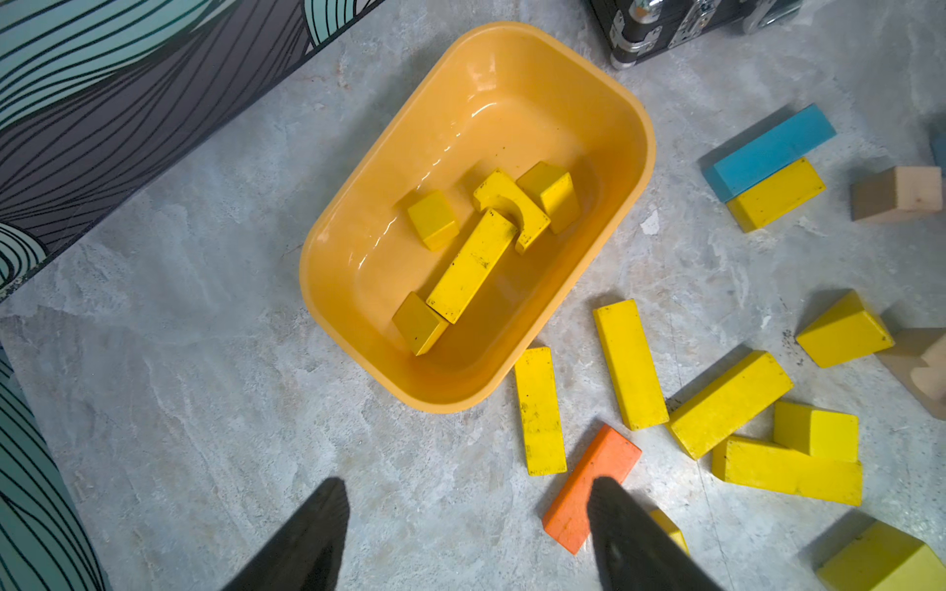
Which would be the incorrect pick if the instruction was 'take the one on the left in this view', the small yellow block seen at x=543, y=440 or the yellow bar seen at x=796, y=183? the yellow bar
Which way would you flick the yellow bar, right or left from the camera's view, to shrink its gap to the seemingly short yellow block seen at x=494, y=232? left
In standard image coordinates, where y grows downward, which of the small yellow block seen at x=543, y=440 or the yellow bar has the smaller y value? the yellow bar
